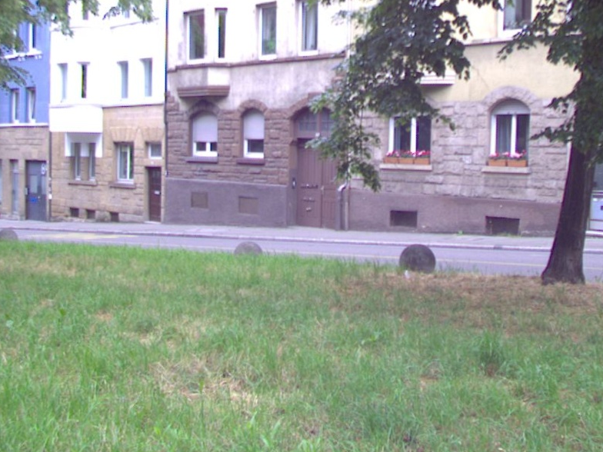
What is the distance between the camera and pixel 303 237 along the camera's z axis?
71.4 ft

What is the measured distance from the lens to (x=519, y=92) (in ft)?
62.2

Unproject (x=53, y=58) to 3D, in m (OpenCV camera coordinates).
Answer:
(-10.51, -6.92, 32.28)

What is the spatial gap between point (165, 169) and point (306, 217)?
7080mm

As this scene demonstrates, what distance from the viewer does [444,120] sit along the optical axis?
8721mm

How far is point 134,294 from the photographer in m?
8.40

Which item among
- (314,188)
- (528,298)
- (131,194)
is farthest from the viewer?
(131,194)

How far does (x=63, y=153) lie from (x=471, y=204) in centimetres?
2055

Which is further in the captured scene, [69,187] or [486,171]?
[69,187]

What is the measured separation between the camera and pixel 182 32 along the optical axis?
27.2 metres

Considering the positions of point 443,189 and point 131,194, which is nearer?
point 443,189

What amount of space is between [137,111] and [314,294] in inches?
940

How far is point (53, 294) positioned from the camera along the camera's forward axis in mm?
8789

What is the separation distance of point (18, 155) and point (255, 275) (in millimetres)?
30345

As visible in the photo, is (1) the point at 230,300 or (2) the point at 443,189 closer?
(1) the point at 230,300

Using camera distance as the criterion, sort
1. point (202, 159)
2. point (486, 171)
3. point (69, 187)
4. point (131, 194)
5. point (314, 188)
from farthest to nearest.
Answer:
point (69, 187)
point (131, 194)
point (202, 159)
point (314, 188)
point (486, 171)

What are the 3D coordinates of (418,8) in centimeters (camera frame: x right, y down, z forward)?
(106, -190, 680)

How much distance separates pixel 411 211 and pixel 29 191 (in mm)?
22133

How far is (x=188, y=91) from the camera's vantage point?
88.7 feet

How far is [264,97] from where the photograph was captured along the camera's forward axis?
25136 mm

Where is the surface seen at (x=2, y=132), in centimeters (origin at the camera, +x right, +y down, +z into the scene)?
(-1470, -448, 3771)

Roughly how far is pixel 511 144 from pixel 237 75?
10.3m

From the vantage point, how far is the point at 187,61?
89.7 ft
